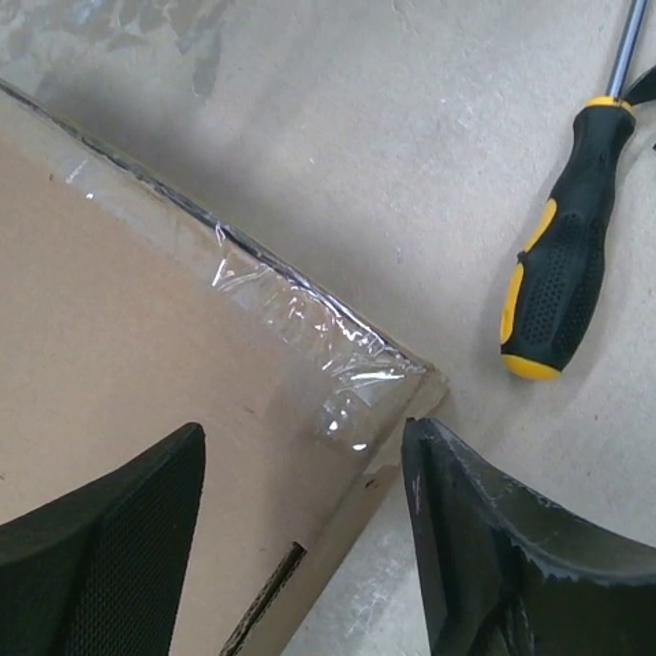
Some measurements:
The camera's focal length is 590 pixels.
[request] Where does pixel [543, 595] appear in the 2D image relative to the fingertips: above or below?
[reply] Below.
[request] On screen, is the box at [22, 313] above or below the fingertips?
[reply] Above.
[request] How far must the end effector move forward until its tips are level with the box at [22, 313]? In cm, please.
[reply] Approximately 6.6 centimeters.
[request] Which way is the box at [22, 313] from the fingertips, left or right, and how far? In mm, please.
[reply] 109 millimeters left.
